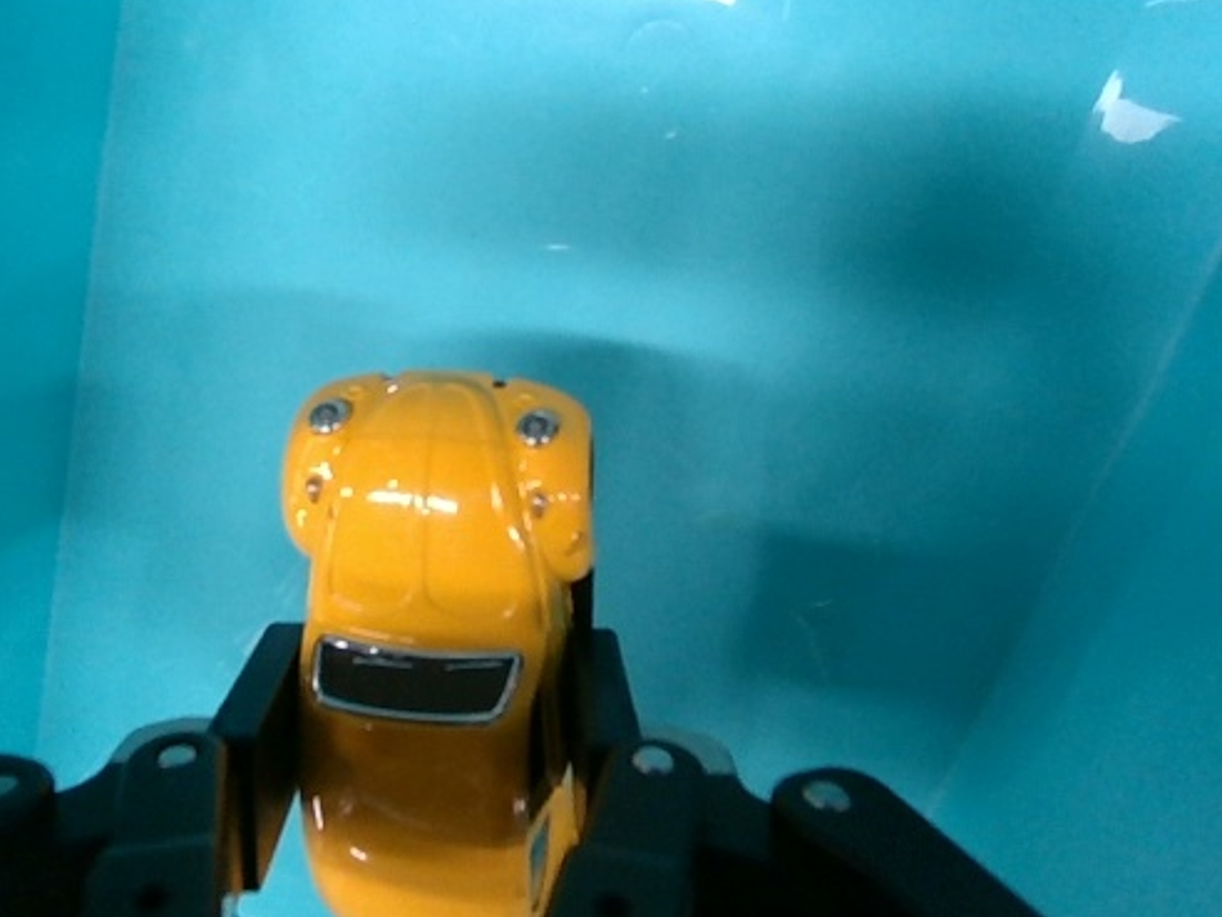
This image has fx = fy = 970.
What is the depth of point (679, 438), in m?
0.20
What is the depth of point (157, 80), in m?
0.20
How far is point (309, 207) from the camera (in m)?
0.20
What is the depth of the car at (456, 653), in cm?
14.5
